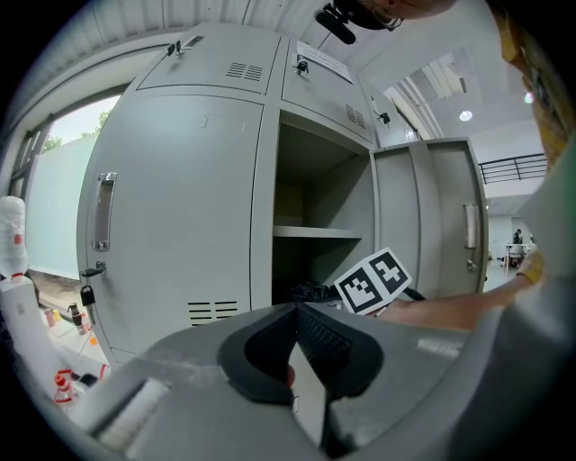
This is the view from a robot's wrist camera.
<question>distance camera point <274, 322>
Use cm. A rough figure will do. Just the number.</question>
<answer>8</answer>
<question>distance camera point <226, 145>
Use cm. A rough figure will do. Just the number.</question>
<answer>16</answer>
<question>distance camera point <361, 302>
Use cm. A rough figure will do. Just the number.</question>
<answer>16</answer>
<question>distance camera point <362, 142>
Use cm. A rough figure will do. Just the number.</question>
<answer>28</answer>
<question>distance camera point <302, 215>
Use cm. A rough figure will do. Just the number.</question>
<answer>66</answer>
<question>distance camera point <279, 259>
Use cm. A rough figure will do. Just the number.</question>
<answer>62</answer>
